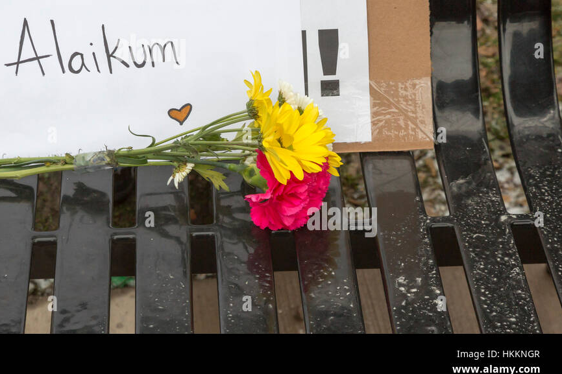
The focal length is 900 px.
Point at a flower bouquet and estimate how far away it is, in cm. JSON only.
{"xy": [225, 145], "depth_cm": 59.8}
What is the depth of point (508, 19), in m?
0.679
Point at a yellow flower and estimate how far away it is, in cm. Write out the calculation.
Location: (296, 141)
Opposite edges: (266, 113), (336, 173)
Span in the image = sqrt((336 - 266)^2 + (173 - 113)^2) = 92 px
Actual span: about 5.9 cm
Depth = focal length * actual span / span in the image = 900 * 5.9 / 92 = 57.7 cm
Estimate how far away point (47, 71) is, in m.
0.656
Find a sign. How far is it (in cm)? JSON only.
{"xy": [95, 4], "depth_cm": 65.6}
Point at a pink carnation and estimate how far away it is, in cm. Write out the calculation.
Location: (286, 198)
Opposite edges: (250, 211), (328, 183)
Span in the image = sqrt((328 - 250)^2 + (211 - 183)^2) = 83 px
Actual span: about 5.3 cm
Depth = focal length * actual span / span in the image = 900 * 5.3 / 83 = 57.5 cm
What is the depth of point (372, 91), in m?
0.659
